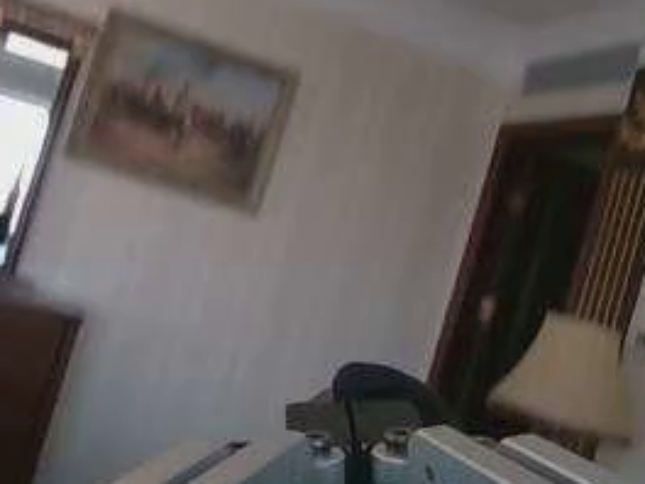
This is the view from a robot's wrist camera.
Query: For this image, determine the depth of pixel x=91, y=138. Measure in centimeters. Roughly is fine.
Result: 358 cm.
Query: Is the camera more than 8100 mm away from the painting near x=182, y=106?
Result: No.
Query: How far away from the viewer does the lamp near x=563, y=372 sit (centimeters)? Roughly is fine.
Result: 280 cm.
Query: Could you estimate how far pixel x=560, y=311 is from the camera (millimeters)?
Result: 3635 mm.
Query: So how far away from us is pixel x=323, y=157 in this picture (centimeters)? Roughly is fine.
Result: 393 cm.
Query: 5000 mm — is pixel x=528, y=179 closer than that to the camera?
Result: Yes.
